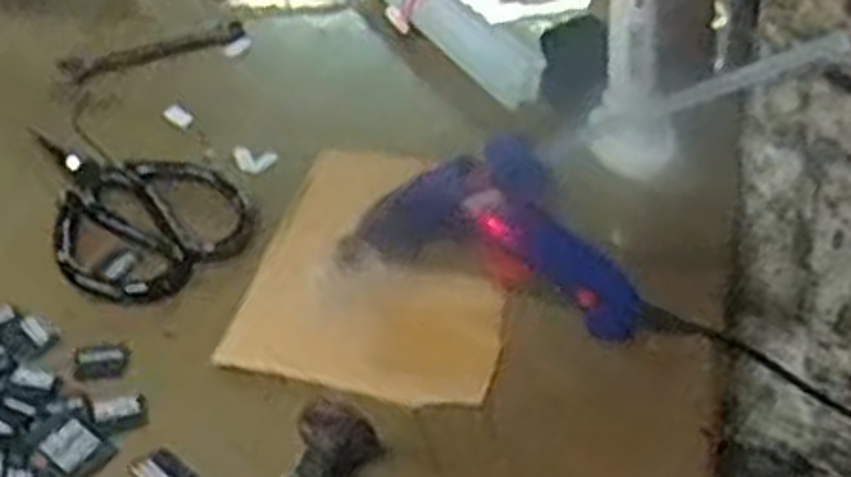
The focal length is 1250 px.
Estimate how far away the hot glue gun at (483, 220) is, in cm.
59.3
